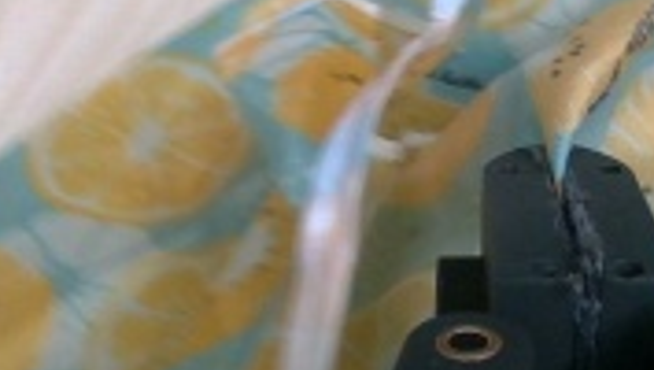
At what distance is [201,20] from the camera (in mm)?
236

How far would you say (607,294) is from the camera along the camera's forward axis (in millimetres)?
77

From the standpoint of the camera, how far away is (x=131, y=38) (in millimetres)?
241

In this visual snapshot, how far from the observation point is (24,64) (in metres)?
0.239

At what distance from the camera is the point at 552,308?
7.9cm

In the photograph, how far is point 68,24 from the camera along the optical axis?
243 millimetres

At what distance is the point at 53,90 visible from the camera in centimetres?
23.6
